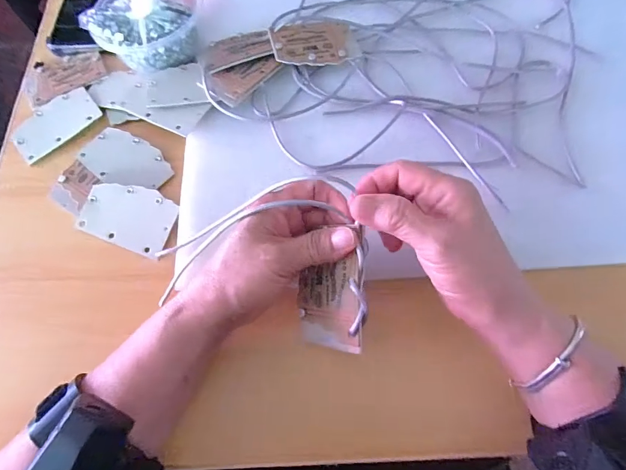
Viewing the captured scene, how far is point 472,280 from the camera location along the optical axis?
21.7 cm

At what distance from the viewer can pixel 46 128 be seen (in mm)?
376

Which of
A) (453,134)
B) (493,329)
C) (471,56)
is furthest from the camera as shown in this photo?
(471,56)

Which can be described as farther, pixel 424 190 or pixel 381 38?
pixel 381 38

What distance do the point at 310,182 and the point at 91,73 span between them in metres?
0.308

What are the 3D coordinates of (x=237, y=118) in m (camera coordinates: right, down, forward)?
(-0.071, -0.109, 0.355)

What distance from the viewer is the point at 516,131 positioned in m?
0.344

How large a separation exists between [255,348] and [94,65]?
347 mm

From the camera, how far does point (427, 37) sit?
1.265ft

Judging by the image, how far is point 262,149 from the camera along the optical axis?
346mm

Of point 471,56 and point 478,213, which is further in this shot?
point 471,56

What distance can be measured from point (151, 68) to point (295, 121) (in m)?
0.159

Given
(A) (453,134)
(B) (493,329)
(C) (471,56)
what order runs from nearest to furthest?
(B) (493,329) < (A) (453,134) < (C) (471,56)

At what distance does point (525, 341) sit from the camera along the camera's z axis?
222mm

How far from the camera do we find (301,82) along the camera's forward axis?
37.0cm

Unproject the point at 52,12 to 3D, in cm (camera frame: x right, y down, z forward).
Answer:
(-30.3, -25.8, 44.0)

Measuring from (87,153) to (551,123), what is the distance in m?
0.433

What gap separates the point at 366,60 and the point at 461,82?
0.094 m

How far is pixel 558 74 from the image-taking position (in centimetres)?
35.7

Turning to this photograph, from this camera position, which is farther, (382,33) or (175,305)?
(382,33)

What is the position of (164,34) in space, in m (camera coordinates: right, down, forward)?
(-0.141, -0.191, 0.361)

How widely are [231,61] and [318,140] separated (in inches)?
4.82

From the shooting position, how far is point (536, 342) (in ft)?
0.722
